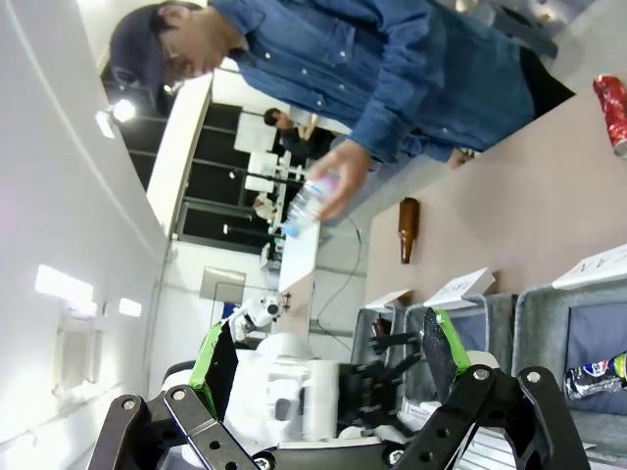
Operator: How far is the spot at pixel (402, 170) from me, looking through this camera?
Robot: Approx. 3.024 m
Operator: Estimate depth: the spot at pixel (383, 390).
Robot: Approx. 0.377 m
Operator: Could you estimate how far the spot at pixel (541, 360) is from the camera?
Robot: Approx. 0.451 m
Operator: The spot at pixel (458, 444) nearer to the lens than the spot at pixel (89, 70)? True or false?
Robot: True
Operator: Could you estimate how far the spot at pixel (599, 87) is from the camera?
Robot: Approx. 0.381 m
